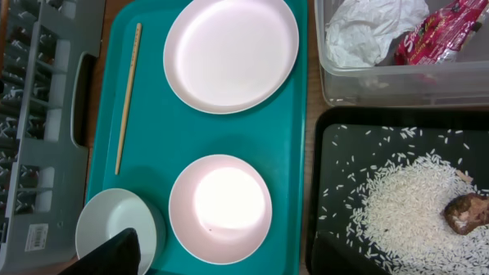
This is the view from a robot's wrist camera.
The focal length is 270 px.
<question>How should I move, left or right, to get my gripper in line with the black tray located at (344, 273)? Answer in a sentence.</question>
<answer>In the photo, the black tray located at (344, 273) is found to the right of the gripper.</answer>
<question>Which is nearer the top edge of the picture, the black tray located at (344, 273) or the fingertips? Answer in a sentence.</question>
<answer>The fingertips are nearer the top of the picture than the black tray located at (344, 273).</answer>
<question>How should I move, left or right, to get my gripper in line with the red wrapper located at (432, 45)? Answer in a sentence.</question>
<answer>In the photo, the red wrapper located at (432, 45) is found to the right of the gripper.</answer>
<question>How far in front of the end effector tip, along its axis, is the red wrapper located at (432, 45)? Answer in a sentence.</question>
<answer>The fingertips would draw even with the red wrapper located at (432, 45) after a forward move of 9.3 inches.</answer>
